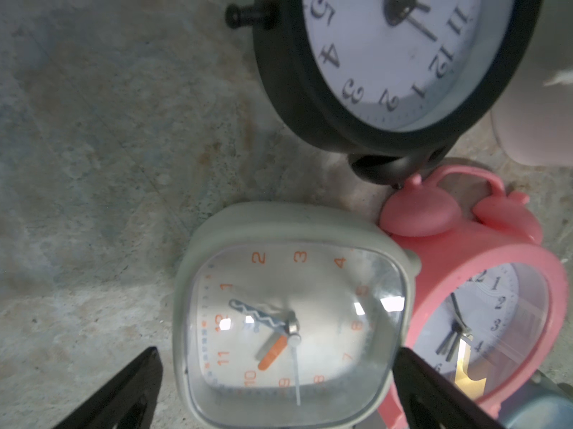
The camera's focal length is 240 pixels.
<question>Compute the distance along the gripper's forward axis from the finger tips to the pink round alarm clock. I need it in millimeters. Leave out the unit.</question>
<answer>40</answer>
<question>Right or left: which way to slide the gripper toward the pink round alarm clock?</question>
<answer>right</answer>
